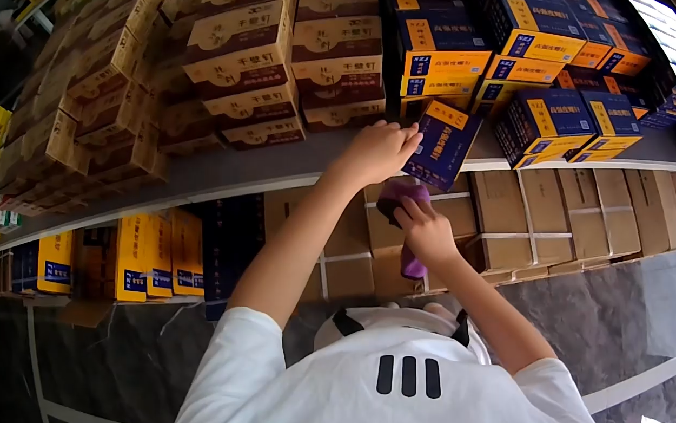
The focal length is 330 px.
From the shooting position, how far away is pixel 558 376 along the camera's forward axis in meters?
0.306

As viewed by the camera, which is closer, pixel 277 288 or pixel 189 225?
pixel 277 288

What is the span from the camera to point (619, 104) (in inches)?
16.62

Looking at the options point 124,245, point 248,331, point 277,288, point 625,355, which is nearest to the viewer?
point 248,331

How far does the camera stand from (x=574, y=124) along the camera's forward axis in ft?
1.377

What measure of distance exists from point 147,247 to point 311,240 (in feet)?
3.268

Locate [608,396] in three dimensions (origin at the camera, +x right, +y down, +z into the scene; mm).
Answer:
(1586, 1072, 1245)

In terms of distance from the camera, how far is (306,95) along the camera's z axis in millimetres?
521

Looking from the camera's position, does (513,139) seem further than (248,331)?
Yes

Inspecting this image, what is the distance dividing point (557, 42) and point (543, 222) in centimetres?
55.3

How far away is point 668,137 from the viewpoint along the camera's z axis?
53.4cm

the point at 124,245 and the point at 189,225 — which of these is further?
the point at 189,225

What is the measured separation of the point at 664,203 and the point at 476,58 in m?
0.981

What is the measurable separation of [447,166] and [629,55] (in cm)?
50.1

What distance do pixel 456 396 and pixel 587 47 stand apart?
2.118 feet

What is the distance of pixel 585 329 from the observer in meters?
1.321

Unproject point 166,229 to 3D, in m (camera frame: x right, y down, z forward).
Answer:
(-0.728, 0.057, 1.266)

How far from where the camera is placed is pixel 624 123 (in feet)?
1.356

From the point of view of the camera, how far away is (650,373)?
1213mm

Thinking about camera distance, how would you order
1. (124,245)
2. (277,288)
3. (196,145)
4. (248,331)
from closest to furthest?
(248,331)
(277,288)
(196,145)
(124,245)

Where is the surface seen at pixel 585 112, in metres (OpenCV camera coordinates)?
(0.401, -0.181, 0.422)

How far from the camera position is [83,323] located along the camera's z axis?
97.4cm

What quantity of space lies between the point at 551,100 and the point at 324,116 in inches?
14.66
